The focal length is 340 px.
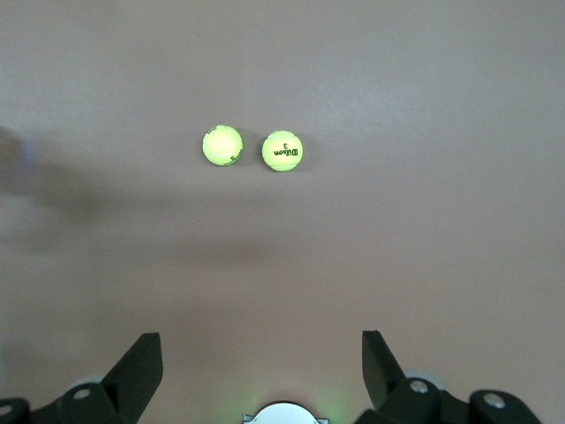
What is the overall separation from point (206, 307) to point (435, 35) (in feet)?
2.118

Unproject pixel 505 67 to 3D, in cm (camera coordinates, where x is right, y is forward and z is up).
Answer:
(37.4, 57.3, 24.7)

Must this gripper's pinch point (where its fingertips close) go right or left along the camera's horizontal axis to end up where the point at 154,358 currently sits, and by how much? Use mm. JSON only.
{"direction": "left", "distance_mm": 44}

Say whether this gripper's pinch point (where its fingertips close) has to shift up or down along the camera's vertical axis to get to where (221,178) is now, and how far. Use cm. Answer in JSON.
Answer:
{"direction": "up", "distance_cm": 12.3}

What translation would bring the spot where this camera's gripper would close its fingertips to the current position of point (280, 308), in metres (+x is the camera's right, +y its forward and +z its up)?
(0.003, 0.511, -0.128)

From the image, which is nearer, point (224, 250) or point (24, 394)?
point (224, 250)

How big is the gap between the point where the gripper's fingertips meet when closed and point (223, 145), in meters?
0.439

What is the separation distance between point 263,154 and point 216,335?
1.246ft

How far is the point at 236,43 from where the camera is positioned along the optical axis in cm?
58.2

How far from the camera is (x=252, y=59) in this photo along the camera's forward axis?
587mm

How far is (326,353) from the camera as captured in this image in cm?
69.0

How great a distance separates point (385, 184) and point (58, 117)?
1.990ft

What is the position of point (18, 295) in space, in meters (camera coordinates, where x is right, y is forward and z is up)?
(-0.540, 0.689, -0.167)

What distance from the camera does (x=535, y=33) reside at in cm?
56.0

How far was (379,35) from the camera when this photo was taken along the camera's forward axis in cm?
57.1

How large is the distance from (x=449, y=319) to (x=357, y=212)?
0.285 meters

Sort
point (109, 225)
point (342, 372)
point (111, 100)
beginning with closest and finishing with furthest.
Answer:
point (111, 100) < point (109, 225) < point (342, 372)

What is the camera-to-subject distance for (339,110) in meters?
0.598

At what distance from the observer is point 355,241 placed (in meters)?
0.643

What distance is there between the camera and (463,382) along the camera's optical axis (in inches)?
27.24

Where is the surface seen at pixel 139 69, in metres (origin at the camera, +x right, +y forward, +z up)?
(-0.254, 0.596, 0.253)

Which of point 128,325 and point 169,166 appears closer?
point 169,166

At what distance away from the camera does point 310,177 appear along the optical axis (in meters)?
0.624

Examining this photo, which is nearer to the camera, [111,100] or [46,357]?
[111,100]

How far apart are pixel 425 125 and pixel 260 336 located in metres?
0.507

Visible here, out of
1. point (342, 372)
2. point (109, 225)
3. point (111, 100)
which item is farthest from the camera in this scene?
point (342, 372)

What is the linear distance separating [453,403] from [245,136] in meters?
0.560
